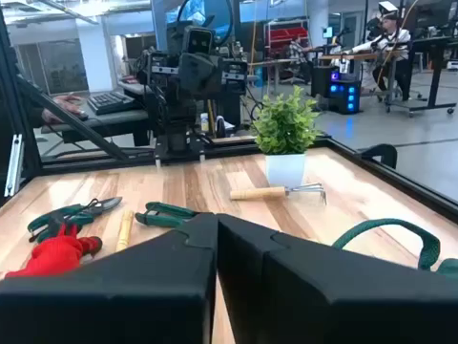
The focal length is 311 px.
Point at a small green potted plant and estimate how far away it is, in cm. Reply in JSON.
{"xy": [286, 125], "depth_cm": 50.8}
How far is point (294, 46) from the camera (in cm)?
461.2
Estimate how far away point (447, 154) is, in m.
2.89
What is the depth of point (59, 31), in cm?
423.2
